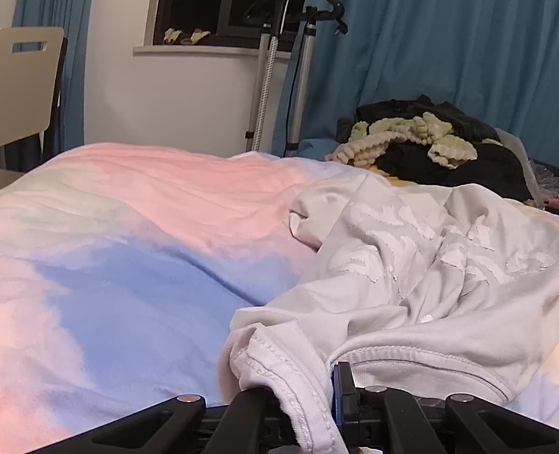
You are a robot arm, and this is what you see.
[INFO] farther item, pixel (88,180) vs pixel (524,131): pixel (524,131)
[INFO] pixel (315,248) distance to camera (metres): 0.39
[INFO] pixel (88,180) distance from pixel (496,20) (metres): 1.68
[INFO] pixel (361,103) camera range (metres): 1.57
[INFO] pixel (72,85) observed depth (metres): 1.54
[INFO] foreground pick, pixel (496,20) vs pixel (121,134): pixel (496,20)
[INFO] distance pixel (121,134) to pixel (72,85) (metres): 0.35
